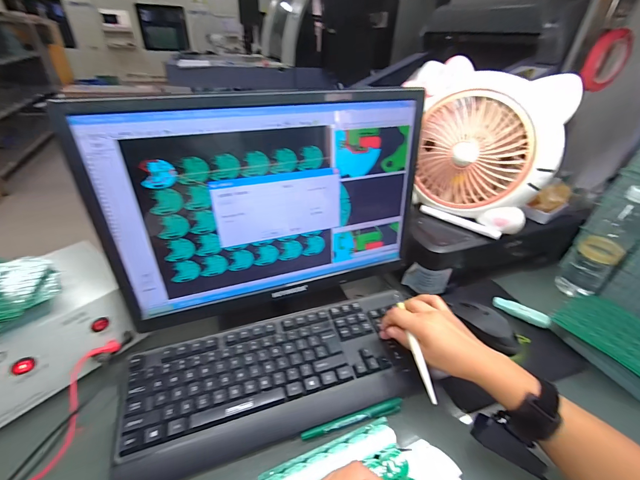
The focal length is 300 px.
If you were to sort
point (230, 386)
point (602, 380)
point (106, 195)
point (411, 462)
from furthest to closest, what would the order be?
point (602, 380) > point (230, 386) > point (106, 195) > point (411, 462)

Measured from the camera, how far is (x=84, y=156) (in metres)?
0.308

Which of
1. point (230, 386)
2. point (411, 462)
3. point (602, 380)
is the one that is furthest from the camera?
point (602, 380)

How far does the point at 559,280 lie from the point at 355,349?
0.470 meters

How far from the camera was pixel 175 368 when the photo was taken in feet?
1.292

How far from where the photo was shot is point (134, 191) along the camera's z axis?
340mm

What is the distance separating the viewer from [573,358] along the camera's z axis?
47.7 centimetres

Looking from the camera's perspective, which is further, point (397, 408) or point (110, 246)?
point (397, 408)

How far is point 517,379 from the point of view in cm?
33.3

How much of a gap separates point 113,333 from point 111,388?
71 mm

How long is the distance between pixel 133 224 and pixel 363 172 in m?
0.308

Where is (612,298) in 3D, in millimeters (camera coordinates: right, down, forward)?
(549, 109, 554)

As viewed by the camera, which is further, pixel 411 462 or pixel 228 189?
pixel 228 189

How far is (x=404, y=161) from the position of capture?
0.454 m

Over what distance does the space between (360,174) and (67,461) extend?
49.6 cm

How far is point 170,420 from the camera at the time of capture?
0.349m

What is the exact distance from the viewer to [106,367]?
401 mm

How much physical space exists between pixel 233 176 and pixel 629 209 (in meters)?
0.641

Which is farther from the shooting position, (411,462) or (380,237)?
(380,237)

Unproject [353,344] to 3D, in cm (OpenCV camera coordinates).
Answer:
(5.1, 15.8, 44.9)

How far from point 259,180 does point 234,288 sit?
0.168 meters

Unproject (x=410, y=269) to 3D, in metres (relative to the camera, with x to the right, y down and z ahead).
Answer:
(0.170, 0.055, 0.553)

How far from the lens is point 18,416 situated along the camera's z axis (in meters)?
0.361
